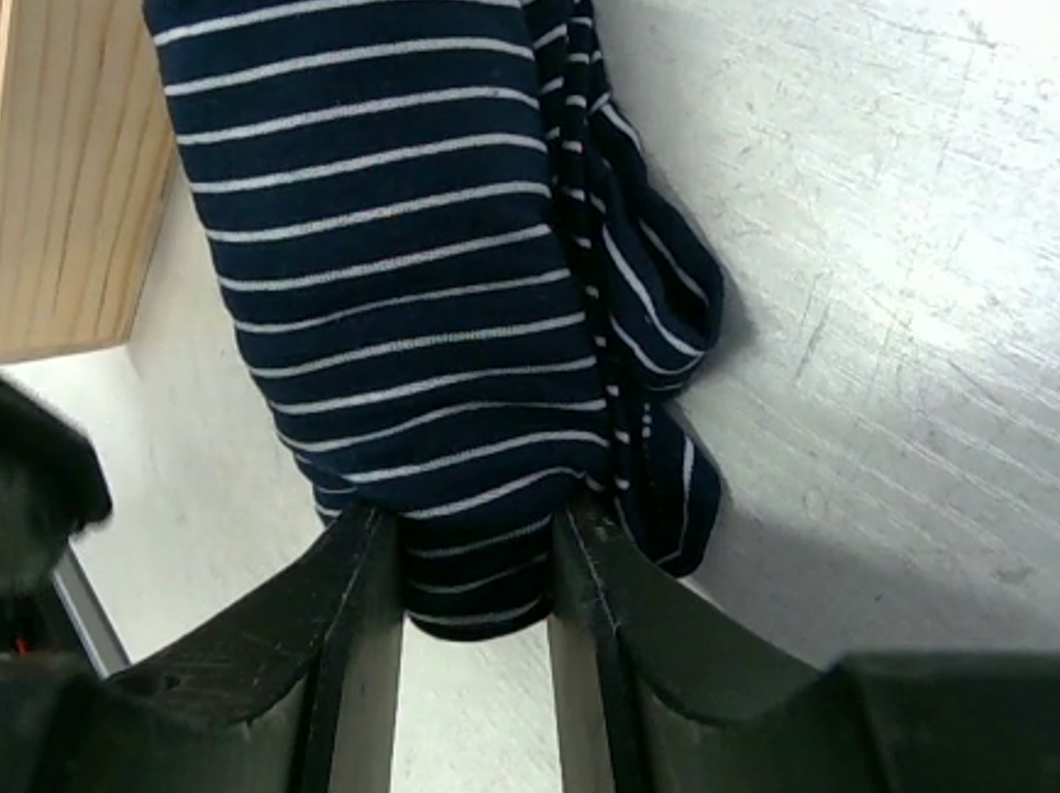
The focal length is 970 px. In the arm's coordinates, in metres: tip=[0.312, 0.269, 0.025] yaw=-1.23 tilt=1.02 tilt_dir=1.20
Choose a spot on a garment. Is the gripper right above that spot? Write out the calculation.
Garment: pixel (470, 301)
Spot straight below the gripper: (576, 451)
Gap right in the picture ≈ 0.008 m, after correcting for the viewing angle (in raw pixels, the point is left of the landing spot)
Gap up in the picture ≈ 0.031 m
Picture right, in the arm's axes = (cos(yaw), sin(yaw)) = (cos(-1.23), sin(-1.23)) = (0.334, -0.942)
Picture up, in the arm's axes = (-sin(yaw), cos(yaw)) = (0.942, 0.334)
Move = gap right × picture right + gap up × picture up = 0.008 × (0.334, -0.942) + 0.031 × (0.942, 0.334) = (0.032, 0.003) m
New position = tip + move = (0.312, 0.269) + (0.032, 0.003) = (0.344, 0.272) m
Distance to move = √(0.032² + 0.003²) = 0.032 m
Lined up (within 0.02 m)? 0.032 ≥ 0.02, so no
